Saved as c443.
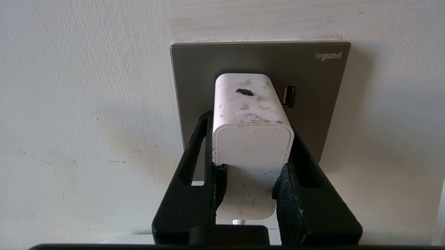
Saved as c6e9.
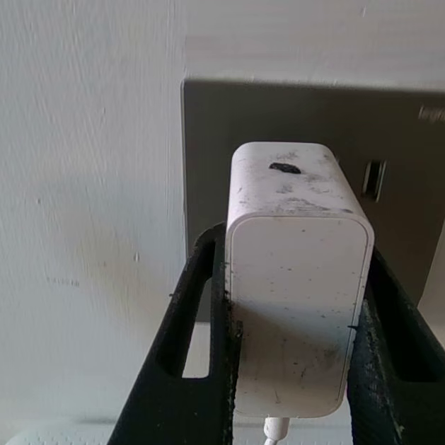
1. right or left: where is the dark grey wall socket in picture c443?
Right
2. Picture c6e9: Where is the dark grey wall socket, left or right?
Right
